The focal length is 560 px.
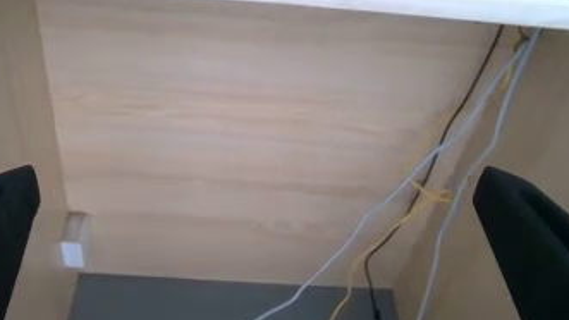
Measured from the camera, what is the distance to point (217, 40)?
0.939m

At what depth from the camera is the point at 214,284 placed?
4.353 ft

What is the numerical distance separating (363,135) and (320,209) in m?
0.203

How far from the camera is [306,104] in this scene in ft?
3.402

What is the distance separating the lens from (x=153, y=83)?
980mm

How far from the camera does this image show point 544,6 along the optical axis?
1.168 ft

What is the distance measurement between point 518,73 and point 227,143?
1.609 ft

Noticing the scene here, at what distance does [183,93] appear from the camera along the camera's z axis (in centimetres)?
99.9

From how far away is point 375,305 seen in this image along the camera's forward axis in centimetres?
135.4

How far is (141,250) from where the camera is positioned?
1265 mm

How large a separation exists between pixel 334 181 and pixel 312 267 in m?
0.269

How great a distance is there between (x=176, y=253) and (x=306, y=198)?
0.328 m

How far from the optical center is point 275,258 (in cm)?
131.3

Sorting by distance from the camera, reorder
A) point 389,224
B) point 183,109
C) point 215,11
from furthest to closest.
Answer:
1. point 389,224
2. point 183,109
3. point 215,11

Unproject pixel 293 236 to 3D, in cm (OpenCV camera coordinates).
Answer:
(1.5, 16.8, 126.5)

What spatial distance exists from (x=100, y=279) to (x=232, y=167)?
0.441 m

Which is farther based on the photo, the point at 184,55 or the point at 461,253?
the point at 461,253

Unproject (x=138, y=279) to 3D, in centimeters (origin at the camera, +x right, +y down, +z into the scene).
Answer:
(-33.9, 27.7, 130.2)

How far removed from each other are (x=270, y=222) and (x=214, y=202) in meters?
0.135

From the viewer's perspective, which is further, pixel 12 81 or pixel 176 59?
pixel 176 59

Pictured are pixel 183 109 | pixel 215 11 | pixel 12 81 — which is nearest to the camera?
pixel 12 81

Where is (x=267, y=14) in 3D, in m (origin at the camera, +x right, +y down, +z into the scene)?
(-0.030, -0.221, 0.920)
